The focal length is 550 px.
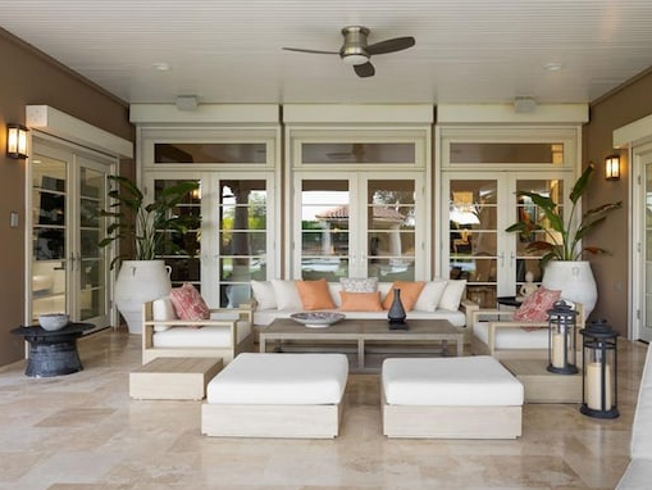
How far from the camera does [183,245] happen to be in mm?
8111

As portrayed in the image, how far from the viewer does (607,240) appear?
6.89 meters

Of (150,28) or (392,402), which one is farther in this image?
(150,28)

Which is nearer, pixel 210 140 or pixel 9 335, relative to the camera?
pixel 9 335

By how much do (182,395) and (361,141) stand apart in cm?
489

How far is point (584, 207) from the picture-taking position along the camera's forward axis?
7.56m

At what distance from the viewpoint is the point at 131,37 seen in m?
5.15

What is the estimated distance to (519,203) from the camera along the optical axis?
779cm

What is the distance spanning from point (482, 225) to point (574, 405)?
4356 millimetres

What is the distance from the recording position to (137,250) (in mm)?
7557

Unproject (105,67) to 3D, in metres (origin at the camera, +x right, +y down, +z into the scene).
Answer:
(-2.37, -1.92, 6.09)

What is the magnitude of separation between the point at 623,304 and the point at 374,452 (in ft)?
15.9

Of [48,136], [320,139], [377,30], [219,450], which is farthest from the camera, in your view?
[320,139]

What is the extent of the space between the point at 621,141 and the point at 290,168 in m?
4.29

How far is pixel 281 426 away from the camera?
3.20m

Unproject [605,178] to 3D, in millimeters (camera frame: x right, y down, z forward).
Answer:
(3608, -853, 6918)

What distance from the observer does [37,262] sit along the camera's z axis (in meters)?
5.78

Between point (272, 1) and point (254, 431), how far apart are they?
3.16 metres

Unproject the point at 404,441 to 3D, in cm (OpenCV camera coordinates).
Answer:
(45, 113, 314)

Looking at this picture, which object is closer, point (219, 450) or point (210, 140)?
point (219, 450)

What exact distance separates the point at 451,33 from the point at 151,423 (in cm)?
400

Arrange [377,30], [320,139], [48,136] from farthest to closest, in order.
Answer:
[320,139] > [48,136] > [377,30]

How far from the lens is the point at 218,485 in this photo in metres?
2.63
